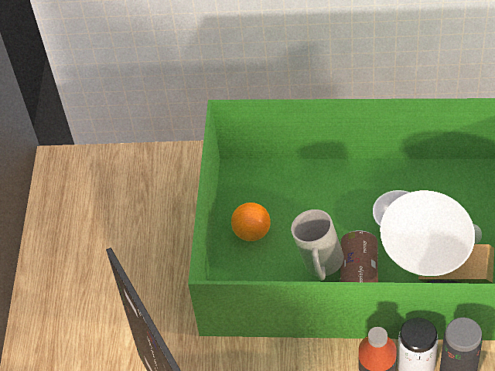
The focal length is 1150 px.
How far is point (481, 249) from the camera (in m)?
1.930
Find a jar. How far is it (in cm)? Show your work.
Location: (461, 345)
Opposite edges: (443, 343), (480, 347)
Apparent size = √((480 − 443)² + (347 − 343)²) = 37 px
Physical size ≈ 5.8 cm
Depth = focal length × physical size ÷ apparent size = 1150 × 5.8 ÷ 37 = 180.3 cm
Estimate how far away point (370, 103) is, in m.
2.081
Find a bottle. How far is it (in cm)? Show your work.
Location: (377, 352)
Opposite edges: (358, 348), (395, 348)
Apparent size = 395 − 358 = 37 px
Physical size ≈ 5.9 cm
Depth = focal length × physical size ÷ apparent size = 1150 × 5.9 ÷ 37 = 183.4 cm
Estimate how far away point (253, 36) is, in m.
2.425
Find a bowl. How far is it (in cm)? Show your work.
Location: (427, 233)
Opposite edges: (380, 233), (474, 233)
Apparent size = 474 − 380 = 94 px
Physical size ≈ 15.6 cm
Depth = focal length × physical size ÷ apparent size = 1150 × 15.6 ÷ 94 = 190.9 cm
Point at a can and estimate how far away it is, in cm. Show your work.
Location: (359, 257)
Opposite edges: (344, 256), (377, 256)
Apparent size = 377 − 344 = 33 px
Physical size ≈ 5.7 cm
Depth = focal length × physical size ÷ apparent size = 1150 × 5.7 ÷ 33 = 198.6 cm
